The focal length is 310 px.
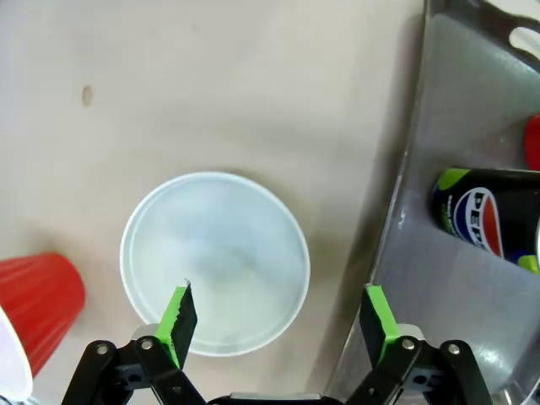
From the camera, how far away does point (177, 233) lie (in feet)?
0.695

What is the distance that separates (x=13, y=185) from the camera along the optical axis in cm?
20.4

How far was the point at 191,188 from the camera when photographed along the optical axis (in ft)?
0.601

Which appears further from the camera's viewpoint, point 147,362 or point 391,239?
point 391,239

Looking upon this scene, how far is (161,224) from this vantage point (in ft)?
0.653

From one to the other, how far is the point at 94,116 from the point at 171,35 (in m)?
0.084

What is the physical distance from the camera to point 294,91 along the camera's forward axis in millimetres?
200

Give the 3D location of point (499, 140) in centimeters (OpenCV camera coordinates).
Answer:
(18.7, -5.7, 20.2)

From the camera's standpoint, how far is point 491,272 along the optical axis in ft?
0.719

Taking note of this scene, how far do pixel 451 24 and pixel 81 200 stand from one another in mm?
332

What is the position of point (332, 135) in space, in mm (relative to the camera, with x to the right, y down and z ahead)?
(40, -51, 205)

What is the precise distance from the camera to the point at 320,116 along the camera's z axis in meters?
0.203

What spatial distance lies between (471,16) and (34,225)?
1.365ft

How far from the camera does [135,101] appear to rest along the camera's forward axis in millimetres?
199

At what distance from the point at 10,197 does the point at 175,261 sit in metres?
0.176

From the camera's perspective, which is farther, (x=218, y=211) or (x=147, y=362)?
(x=218, y=211)

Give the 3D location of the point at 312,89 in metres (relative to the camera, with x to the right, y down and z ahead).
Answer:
(0.026, -0.082, 0.200)

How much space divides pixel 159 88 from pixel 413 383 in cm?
22.5

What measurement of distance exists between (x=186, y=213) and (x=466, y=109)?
0.228 m

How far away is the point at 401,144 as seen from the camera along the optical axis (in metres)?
0.207

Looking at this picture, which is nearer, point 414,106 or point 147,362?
point 147,362
